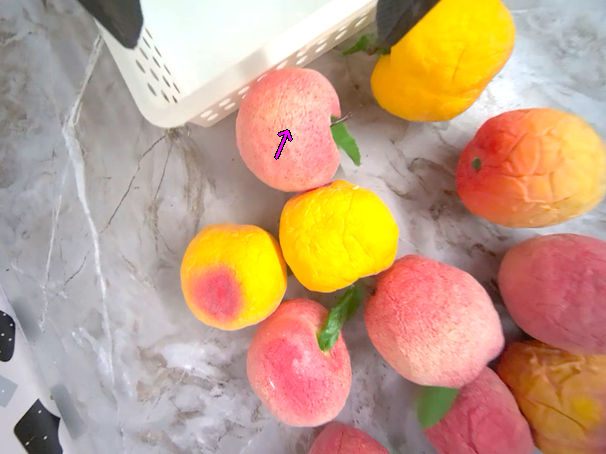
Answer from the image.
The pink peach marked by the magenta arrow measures 6 cm across.
